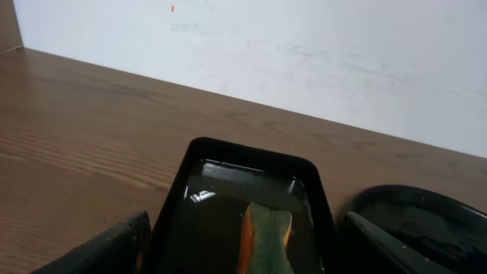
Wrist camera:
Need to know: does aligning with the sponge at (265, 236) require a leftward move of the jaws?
no
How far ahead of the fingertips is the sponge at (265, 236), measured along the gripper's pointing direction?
About 11.1 centimeters.
